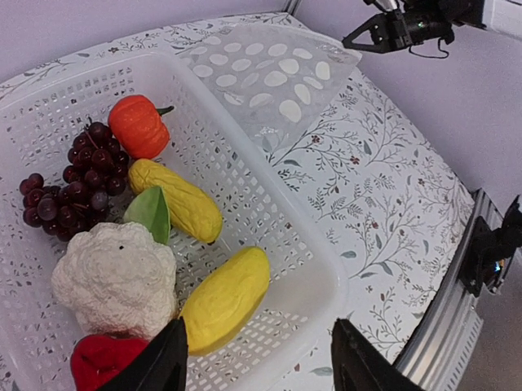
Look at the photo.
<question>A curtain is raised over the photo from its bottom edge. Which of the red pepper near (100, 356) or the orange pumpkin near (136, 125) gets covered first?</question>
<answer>The red pepper</answer>
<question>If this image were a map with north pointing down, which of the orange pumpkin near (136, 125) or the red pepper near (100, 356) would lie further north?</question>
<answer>The red pepper</answer>
